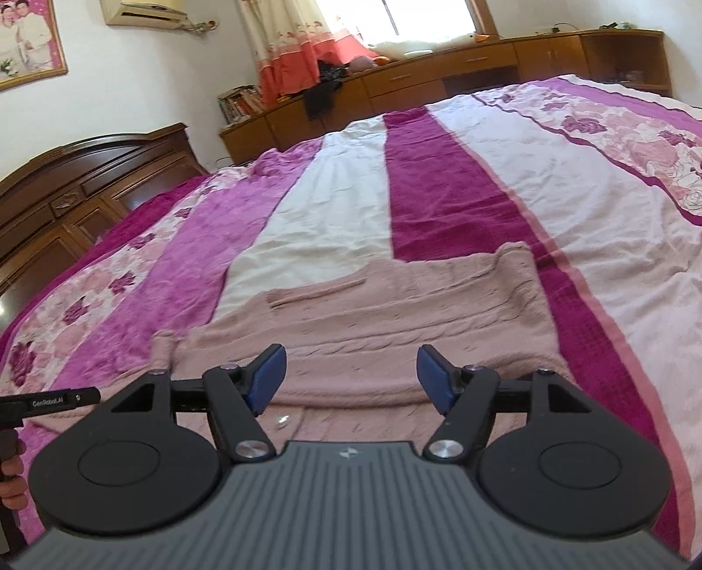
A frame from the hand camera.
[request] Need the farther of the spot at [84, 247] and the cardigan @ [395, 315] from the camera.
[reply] spot at [84, 247]
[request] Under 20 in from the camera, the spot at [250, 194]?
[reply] Nope
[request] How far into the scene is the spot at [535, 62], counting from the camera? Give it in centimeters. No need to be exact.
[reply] 167
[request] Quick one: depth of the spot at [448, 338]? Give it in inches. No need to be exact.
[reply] 11
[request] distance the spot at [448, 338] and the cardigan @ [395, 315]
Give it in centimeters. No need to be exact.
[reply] 6
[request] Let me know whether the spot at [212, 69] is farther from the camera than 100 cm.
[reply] Yep
